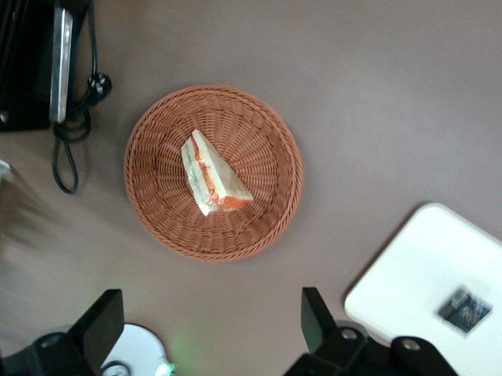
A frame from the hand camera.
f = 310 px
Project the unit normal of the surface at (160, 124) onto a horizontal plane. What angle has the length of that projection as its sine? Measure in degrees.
about 59 deg
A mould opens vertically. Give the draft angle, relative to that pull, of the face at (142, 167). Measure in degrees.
about 31 deg
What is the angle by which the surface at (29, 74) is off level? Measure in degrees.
about 86 deg
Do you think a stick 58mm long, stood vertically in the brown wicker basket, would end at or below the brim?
no
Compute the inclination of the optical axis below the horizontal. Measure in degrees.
about 76 deg
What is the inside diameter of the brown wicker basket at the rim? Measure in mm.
about 275mm
